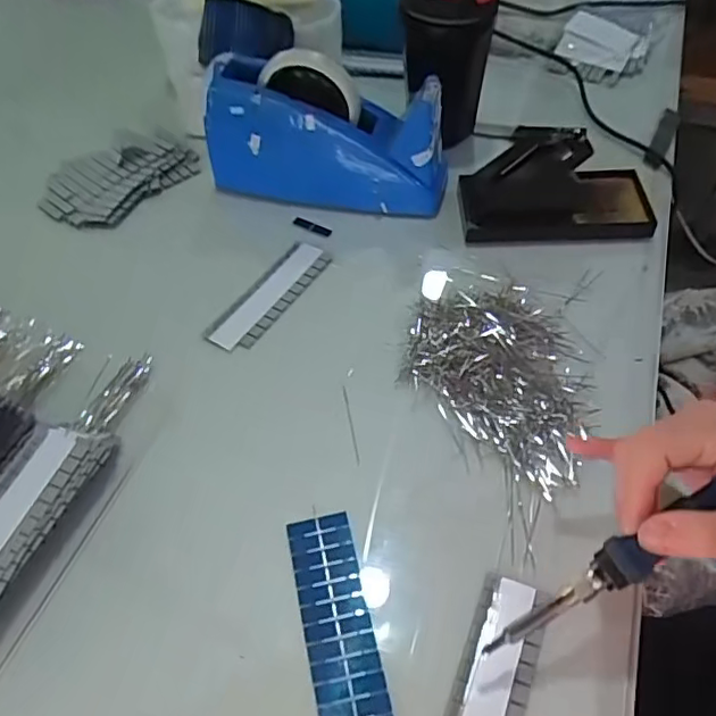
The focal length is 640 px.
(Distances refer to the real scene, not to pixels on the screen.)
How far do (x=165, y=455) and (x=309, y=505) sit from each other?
0.108 meters

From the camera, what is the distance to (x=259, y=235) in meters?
0.575

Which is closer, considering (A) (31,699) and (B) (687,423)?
(B) (687,423)

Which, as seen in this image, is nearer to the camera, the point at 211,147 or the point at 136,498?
the point at 136,498

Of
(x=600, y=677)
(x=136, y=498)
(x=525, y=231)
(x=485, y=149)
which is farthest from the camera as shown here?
(x=485, y=149)

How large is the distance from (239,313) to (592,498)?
11.49 inches

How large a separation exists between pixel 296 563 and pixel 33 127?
1.871ft

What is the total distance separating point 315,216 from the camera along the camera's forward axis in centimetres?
58.0

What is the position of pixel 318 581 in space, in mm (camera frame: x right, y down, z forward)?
(-23, 134, 382)

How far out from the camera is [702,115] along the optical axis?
4.367ft

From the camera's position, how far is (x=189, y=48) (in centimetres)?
61.5

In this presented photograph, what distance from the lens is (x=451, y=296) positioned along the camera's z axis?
51.0cm

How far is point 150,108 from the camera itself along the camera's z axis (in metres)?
0.736

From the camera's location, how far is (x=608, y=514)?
0.401 meters

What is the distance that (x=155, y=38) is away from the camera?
66.3 cm

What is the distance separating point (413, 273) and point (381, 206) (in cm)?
8.2

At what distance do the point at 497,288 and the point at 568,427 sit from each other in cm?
13.2

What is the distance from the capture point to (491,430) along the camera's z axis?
44.0cm

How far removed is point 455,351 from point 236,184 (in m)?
0.266

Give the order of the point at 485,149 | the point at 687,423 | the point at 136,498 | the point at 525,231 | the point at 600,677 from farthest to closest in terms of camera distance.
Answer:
the point at 485,149 > the point at 525,231 > the point at 136,498 > the point at 600,677 > the point at 687,423

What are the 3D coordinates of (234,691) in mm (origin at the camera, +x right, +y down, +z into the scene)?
(-69, 187, 358)

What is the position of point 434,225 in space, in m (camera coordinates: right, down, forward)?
(0.068, -0.118, 0.568)

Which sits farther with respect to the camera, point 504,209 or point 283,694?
point 504,209
